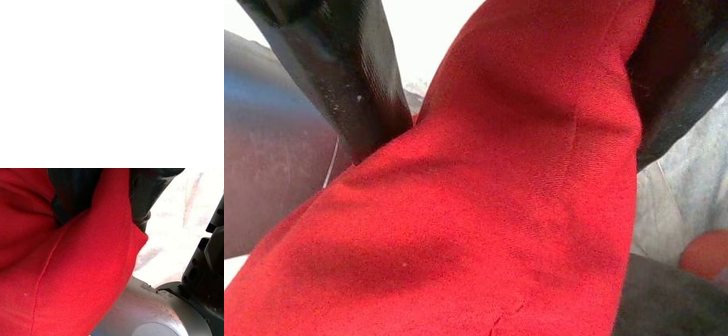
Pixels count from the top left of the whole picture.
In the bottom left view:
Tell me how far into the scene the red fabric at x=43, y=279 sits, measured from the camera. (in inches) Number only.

2.6

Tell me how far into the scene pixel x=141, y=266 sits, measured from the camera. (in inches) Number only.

41.5

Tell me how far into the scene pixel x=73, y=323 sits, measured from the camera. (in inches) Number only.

3.3

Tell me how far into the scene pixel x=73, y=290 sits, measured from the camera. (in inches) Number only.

2.7

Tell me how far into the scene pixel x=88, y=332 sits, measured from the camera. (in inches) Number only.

3.9

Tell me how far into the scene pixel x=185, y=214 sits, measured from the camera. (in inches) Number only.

38.8

